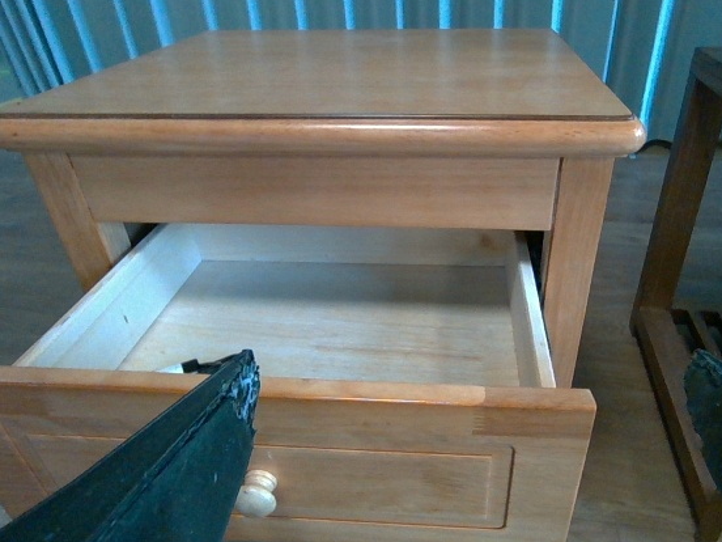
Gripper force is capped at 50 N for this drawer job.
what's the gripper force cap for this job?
50 N
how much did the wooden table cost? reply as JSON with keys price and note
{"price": null, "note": "can't tell the price from a photo"}
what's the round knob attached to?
The front of the drawer
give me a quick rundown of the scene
A light wooden table or nightstand stands on a grey-brown floor with its drawer pulled open, and the drawer is mostly empty. Dark teal gripper fingers reach in from the lower edges. Behind it is a blue-grey surface with bright vertical stripes, and part of a darker wooden frame shows on the right.
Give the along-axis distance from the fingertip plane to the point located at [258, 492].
4.0 inches
